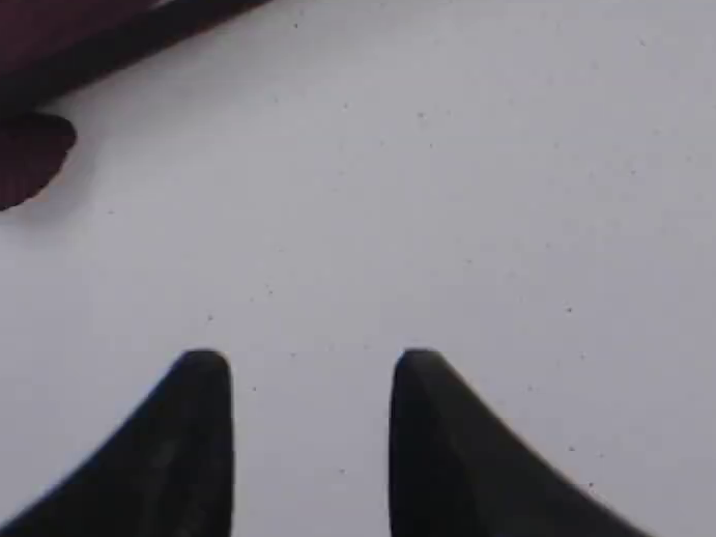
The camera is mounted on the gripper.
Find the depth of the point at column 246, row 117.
Around 26.8 cm.

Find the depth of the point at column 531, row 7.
Around 26.3 cm.

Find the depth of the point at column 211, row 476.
Around 10.0 cm.

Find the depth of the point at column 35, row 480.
Around 28.0 cm.

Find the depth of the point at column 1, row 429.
Around 27.9 cm.

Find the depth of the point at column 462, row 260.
Around 27.1 cm.

